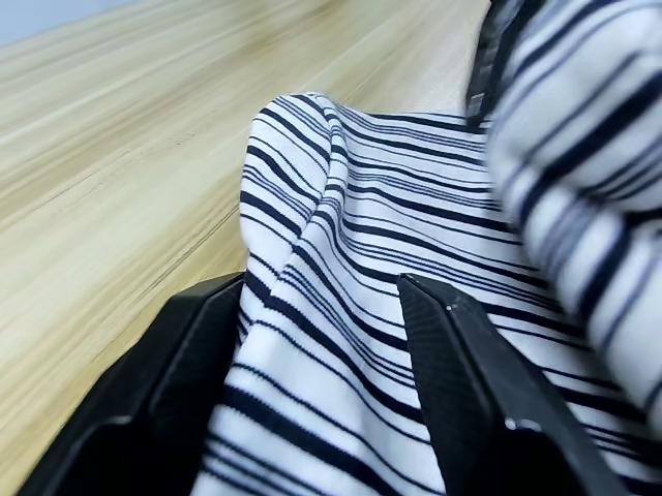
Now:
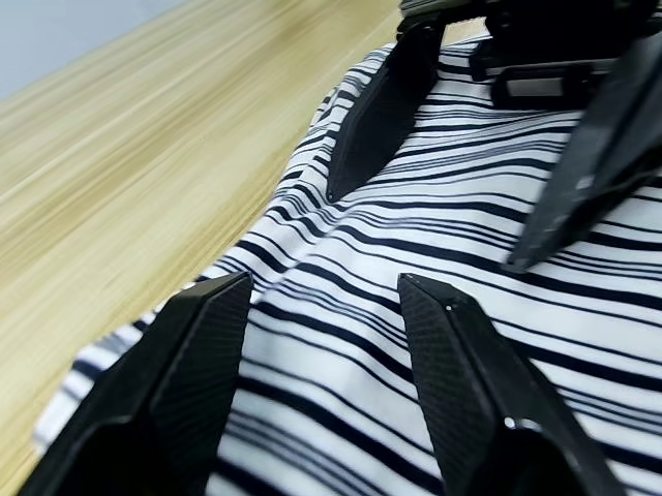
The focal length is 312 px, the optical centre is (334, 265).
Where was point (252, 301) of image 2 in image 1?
hidden
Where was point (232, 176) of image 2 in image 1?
[171, 198]
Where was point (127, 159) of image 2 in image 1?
[51, 165]
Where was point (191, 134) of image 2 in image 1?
[131, 144]
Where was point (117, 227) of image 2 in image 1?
[25, 250]
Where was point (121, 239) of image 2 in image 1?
[28, 265]
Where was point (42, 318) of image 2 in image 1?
out of view
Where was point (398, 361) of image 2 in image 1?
[339, 447]
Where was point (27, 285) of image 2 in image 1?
out of view
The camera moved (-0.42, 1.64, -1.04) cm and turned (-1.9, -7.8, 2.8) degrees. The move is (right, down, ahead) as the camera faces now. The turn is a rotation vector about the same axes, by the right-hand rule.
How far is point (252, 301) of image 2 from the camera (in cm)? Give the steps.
Same point in image 1: hidden, so can't triangulate
Depth ≈ 11.7 cm
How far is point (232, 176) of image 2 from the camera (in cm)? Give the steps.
Same point in image 1: (171, 198)
Lens distortion: small
Without the rotation = (171, 198) rotated by (1.9, 7.8, -2.8) degrees = (218, 198)
Shift in y = 198 − 176 = 22 px
Pixels from centre = 198 − 265 = -67 px
Depth = (focal length × move down − pixels from centre × move ahead) ÷ shift = (312 × 1.64 − (-67) × (-1.04)) ÷ 22 = (511.68 − 69.68) ÷ 22 = 442 ÷ 22 = 20.1 cm
